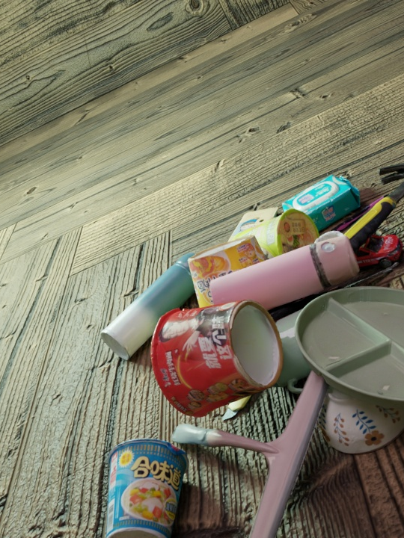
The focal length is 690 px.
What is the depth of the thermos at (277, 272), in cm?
93.8
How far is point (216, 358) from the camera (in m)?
0.770
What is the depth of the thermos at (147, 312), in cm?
117.6
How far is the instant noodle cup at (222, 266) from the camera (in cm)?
104.0
